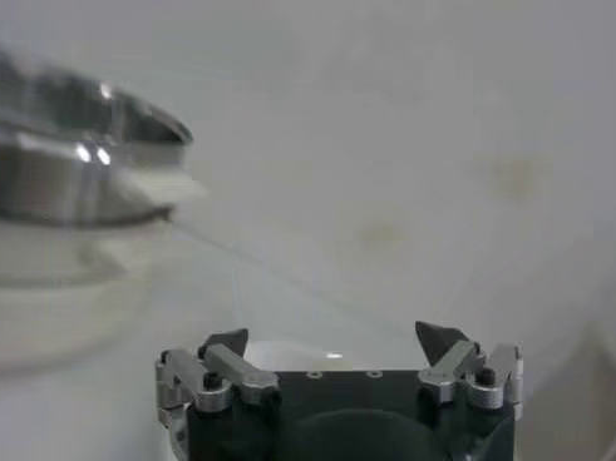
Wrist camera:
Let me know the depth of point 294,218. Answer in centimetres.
71.8 cm
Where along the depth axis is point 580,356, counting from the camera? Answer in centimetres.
66.9 cm
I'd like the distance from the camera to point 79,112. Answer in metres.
0.503 m
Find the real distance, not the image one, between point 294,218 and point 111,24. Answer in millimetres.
456 mm
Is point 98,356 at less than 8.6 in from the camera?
No
